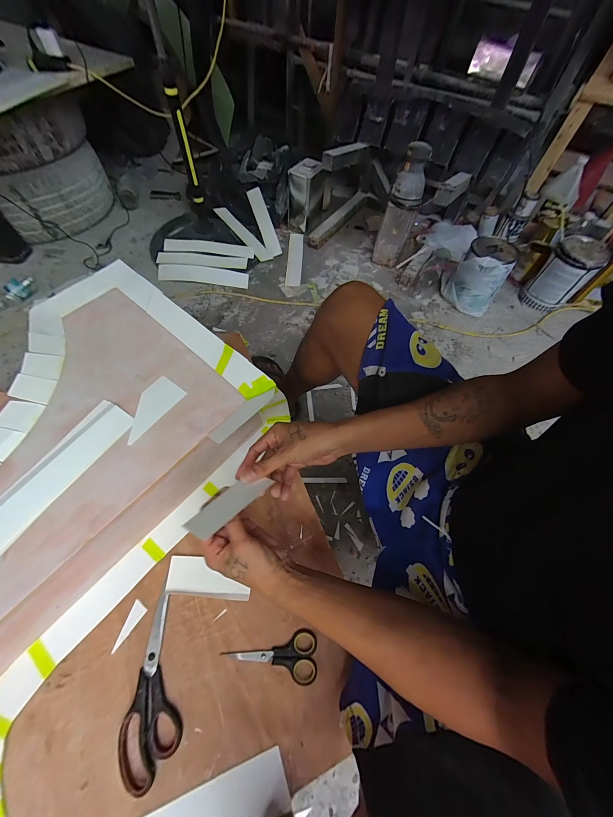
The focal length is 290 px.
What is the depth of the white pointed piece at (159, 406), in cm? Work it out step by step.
Opposite edges: (127, 443), (184, 390)
Physical size across the view ≈ 12.4 cm
Size in pixels = √((184 - 127)² + (443 - 390)²) = 78 px
Depth = focal length × physical size / size in pixels = 290 × 12.4 / 78 = 46.1 cm
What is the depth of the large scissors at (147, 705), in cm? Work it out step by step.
Opposite edges: (169, 596), (118, 768)
Physical size across the view ≈ 25.0 cm
Size in pixels = √((169 - 118)² + (768 - 596)²) = 179 px
Depth = focal length × physical size / size in pixels = 290 × 25.0 / 179 = 40.5 cm
